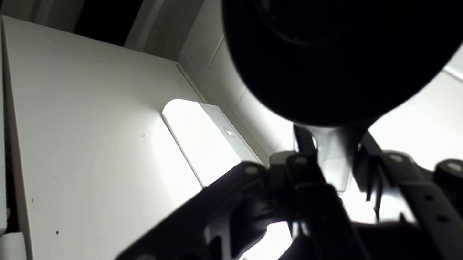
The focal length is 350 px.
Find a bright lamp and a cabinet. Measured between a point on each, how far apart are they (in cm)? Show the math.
Bright lamp: at (197, 137), depth ≈ 44.8 cm
Cabinet: at (83, 150), depth ≈ 34.0 cm
Offset in the image plane ≈ 9.0 cm
Depth offset = 44.8 − 34.0 = 10.8 cm
Distance = √(offset in the image plane² + depth offset²) = √(9.0² + 10.8²) = 14.1 cm
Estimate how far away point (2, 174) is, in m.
0.274
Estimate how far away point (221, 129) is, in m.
0.468
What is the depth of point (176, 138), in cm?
44.4
